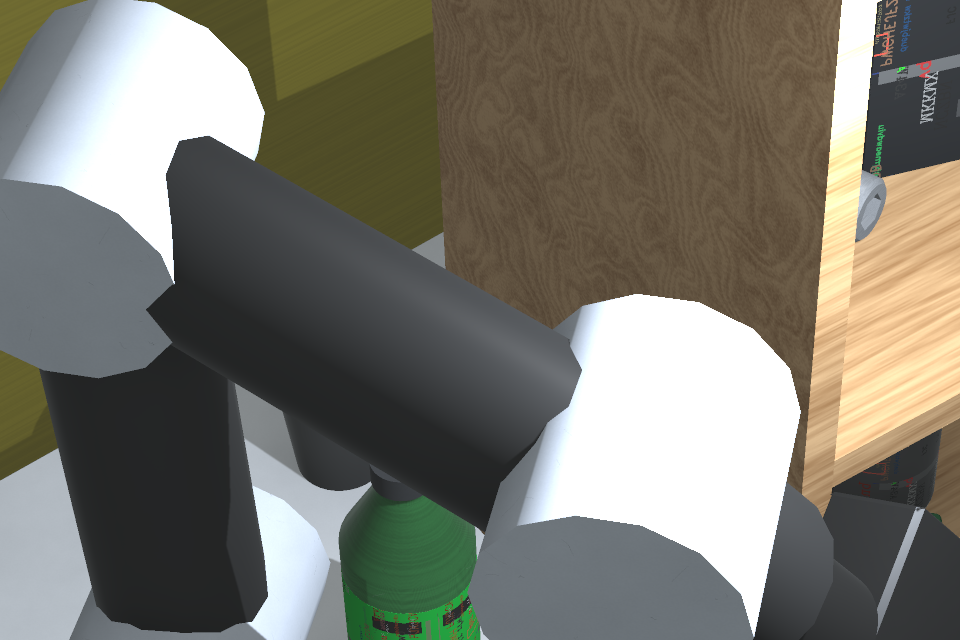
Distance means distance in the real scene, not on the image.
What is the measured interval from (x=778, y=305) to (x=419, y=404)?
20.2 centimetres

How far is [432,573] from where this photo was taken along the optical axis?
1267mm

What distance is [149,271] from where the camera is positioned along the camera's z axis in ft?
3.14

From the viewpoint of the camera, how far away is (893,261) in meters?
1.21

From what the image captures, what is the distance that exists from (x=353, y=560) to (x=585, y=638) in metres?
0.37

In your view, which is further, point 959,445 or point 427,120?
point 427,120

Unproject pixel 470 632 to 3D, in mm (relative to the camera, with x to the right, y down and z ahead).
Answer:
(-5, 151, 1316)

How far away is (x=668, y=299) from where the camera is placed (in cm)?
94.2

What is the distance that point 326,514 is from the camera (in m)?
1.47

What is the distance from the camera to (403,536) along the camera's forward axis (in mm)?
1260

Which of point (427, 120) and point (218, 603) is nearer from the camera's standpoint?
point (218, 603)

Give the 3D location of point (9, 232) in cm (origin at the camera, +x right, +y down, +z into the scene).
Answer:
(-16.6, -3.1, 96.0)

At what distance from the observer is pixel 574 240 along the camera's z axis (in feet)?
3.96

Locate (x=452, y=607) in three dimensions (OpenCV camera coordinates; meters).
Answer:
(-0.013, 0.136, 1.288)

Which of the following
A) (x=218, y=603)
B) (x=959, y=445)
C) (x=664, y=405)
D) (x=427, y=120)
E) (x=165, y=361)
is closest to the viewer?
(x=664, y=405)

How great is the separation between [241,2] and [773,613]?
85.3cm

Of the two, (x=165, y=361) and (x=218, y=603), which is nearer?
(x=165, y=361)

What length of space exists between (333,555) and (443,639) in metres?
0.16

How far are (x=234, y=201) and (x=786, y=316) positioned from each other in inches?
9.34

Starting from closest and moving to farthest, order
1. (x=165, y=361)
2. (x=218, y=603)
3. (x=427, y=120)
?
(x=165, y=361)
(x=218, y=603)
(x=427, y=120)

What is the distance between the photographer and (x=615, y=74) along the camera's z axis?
3.635 feet

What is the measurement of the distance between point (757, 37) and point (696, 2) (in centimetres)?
3.8

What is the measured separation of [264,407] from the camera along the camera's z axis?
5.013ft
